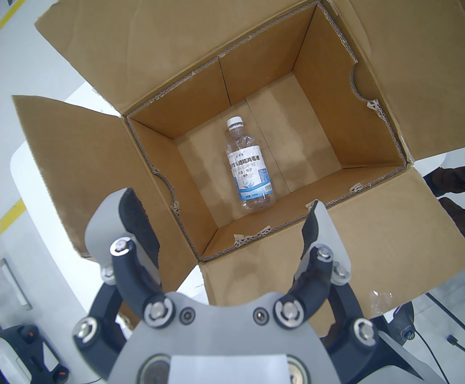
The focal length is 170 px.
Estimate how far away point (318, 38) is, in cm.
23.1
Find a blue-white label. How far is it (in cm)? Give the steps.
Pixel: (249, 171)
Edges: (242, 149), (257, 197)
Size in pixels = √((257 − 242)² + (197 − 149)²) = 50 px
Physical size ≈ 9.0 cm
Depth = focal length × physical size / size in pixels = 170 × 9.0 / 50 = 30.6 cm
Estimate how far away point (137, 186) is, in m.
0.207
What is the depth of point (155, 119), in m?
0.274
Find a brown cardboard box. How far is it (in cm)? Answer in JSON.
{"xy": [344, 91], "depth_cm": 24.0}
